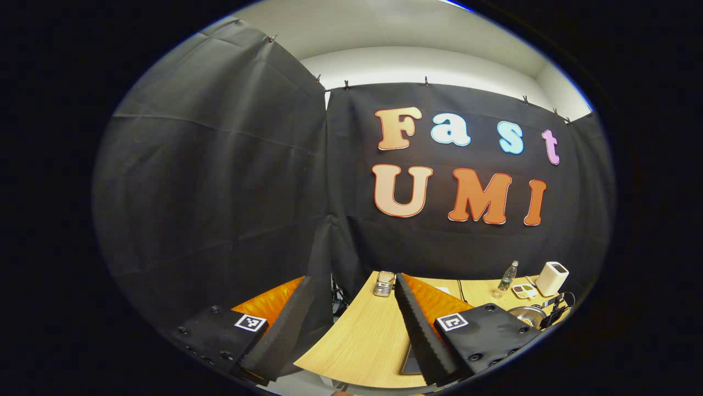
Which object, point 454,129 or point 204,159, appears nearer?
point 204,159

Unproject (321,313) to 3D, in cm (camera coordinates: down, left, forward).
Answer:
(77.0, 17.5, 83.3)

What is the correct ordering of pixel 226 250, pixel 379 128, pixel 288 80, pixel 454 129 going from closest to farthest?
pixel 226 250, pixel 288 80, pixel 454 129, pixel 379 128

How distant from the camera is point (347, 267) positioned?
106.8 centimetres

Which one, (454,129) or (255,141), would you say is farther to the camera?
(454,129)

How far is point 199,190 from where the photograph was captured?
1.100 ft

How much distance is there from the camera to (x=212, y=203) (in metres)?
0.371

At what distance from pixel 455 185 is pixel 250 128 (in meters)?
0.928

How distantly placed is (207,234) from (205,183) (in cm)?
15.5

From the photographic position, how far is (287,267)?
2.108 feet

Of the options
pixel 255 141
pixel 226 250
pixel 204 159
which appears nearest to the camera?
pixel 204 159

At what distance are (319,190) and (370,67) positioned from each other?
1189 millimetres

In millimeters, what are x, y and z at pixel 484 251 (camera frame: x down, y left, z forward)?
(317, -719, 710)

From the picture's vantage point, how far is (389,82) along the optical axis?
0.907 metres

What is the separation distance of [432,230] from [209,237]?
94.3cm

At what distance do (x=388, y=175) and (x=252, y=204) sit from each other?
0.678 m

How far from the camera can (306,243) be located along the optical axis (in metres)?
0.772

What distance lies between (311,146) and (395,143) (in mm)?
446

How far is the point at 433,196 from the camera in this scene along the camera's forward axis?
0.825m

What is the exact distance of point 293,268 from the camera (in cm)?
67.8

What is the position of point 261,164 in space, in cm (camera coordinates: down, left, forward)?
(-13.6, 30.5, 53.6)

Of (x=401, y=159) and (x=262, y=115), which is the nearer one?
(x=262, y=115)

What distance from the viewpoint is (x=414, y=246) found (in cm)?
87.7
